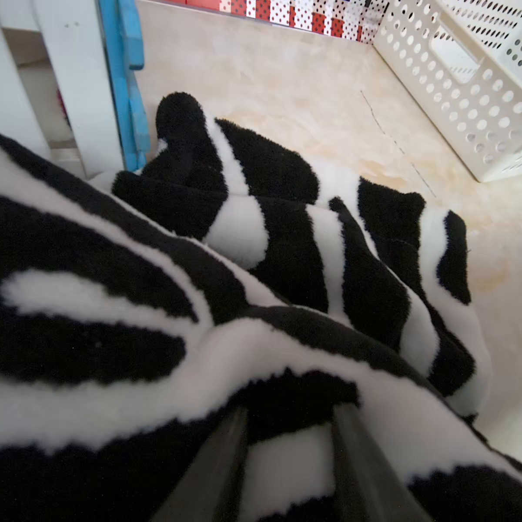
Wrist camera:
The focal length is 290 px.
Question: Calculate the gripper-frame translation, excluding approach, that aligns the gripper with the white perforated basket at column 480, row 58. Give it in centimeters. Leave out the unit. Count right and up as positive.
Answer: [+18.8, +12.1]

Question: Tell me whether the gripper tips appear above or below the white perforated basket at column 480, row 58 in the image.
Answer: below

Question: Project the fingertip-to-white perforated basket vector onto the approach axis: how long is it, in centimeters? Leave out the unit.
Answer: 26.9

